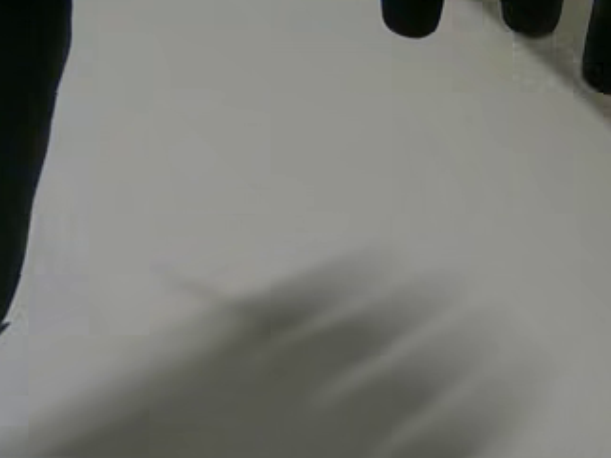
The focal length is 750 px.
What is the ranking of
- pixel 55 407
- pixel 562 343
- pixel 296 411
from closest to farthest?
pixel 55 407, pixel 296 411, pixel 562 343

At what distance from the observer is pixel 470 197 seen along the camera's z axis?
379mm

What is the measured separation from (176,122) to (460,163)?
0.552 feet

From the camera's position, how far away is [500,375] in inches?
11.00

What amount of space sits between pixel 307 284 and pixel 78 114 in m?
0.101

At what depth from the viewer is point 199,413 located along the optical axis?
204mm

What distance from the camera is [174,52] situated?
13.53 inches

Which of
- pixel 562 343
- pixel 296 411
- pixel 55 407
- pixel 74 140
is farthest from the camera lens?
pixel 562 343

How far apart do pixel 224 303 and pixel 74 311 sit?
1.86 inches

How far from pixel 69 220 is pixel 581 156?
396 millimetres

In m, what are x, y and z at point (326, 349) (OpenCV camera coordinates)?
(0.007, 0.040, 0.246)

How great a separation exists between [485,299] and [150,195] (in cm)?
14.5

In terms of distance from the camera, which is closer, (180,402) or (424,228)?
(180,402)

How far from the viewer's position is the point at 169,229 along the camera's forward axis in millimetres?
255

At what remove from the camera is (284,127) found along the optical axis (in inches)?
13.38

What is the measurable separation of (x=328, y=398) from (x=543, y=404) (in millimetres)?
100

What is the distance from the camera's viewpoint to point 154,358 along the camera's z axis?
0.211 m

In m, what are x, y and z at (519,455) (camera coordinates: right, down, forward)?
(0.075, 0.079, 0.250)

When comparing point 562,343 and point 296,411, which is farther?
point 562,343

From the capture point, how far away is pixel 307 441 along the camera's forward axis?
213mm

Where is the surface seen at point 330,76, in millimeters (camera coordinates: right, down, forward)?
(14, -79, 403)

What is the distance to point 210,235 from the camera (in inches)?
10.33
